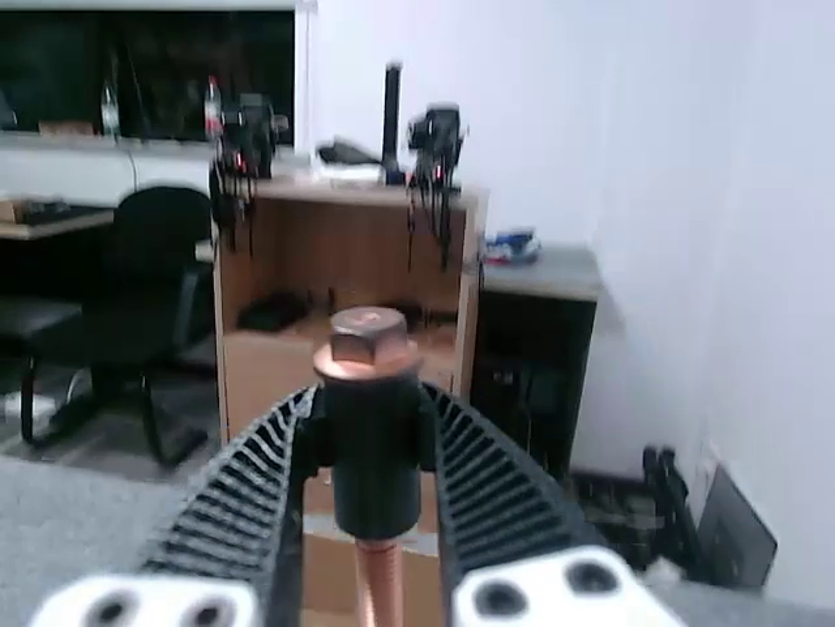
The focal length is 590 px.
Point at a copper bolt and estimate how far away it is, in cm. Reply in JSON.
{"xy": [379, 558], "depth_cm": 13.7}
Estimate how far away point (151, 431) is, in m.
1.683
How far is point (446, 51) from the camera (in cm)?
157.0
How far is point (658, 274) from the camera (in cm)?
144.7
